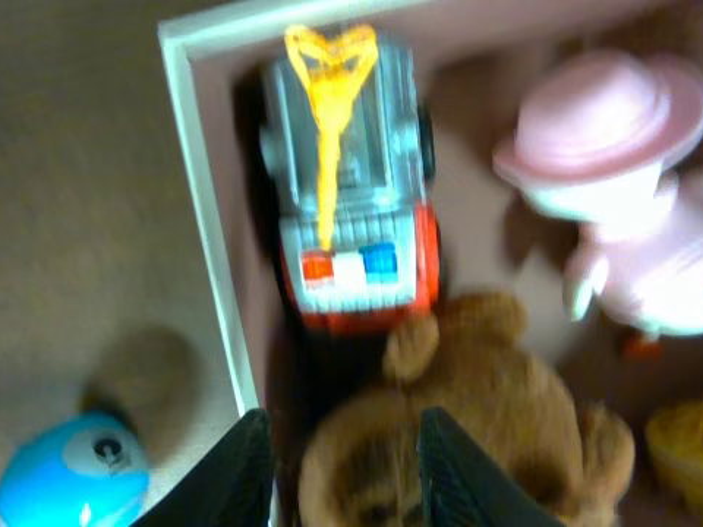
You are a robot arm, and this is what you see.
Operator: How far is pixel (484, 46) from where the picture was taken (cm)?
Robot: 19.6 centimeters
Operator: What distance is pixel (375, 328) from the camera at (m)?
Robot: 0.158 meters
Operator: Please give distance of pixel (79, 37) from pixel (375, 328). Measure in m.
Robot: 0.187 meters
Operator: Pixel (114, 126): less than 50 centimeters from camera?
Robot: yes
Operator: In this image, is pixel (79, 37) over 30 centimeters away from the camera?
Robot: no
